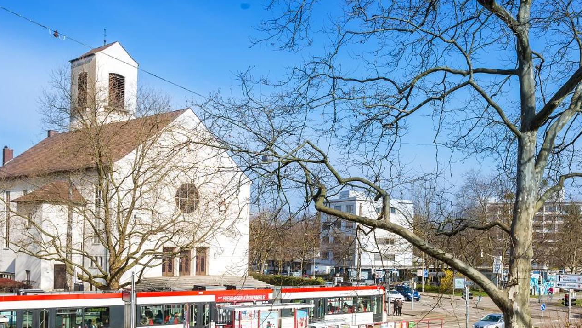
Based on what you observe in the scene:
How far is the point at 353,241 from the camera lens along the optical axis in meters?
8.43

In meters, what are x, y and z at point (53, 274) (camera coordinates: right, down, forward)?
(-22.08, 10.37, 56.86)

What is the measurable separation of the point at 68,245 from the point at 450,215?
105 feet

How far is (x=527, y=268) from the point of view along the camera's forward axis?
7.41 metres

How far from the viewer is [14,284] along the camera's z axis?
2140 inches

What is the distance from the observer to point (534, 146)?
25.7 ft

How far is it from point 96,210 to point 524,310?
34561 millimetres

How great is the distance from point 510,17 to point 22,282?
5835cm

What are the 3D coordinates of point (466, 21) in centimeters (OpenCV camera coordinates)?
(234, -190, 795)

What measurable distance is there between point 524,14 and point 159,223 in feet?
102

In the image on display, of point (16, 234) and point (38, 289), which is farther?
point (16, 234)

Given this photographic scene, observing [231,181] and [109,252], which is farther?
[109,252]

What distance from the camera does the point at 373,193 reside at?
825 centimetres

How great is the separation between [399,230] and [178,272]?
51.2 metres

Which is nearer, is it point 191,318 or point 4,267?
point 191,318

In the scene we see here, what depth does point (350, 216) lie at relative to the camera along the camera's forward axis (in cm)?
721

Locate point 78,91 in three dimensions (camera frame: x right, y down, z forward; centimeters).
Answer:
(-1277, -434, 3744)

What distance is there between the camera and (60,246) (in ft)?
115

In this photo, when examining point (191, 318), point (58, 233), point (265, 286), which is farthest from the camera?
point (265, 286)

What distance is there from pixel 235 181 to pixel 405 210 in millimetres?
2346

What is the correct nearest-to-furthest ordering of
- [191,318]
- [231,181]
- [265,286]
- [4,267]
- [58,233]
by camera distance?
[231,181] < [191,318] < [58,233] < [265,286] < [4,267]

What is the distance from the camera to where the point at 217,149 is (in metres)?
7.53

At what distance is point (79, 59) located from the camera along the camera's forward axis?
65971 mm
